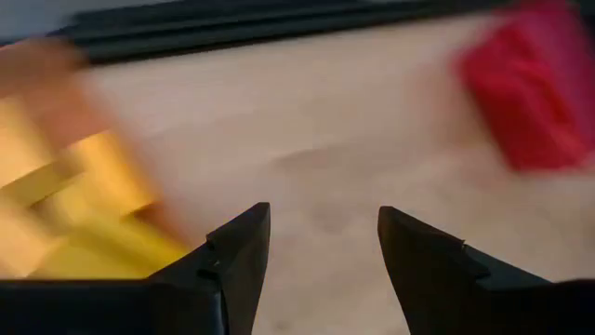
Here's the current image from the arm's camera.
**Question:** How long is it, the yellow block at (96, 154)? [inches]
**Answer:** The longest measurement of the yellow block at (96, 154) is around 2.3 inches.

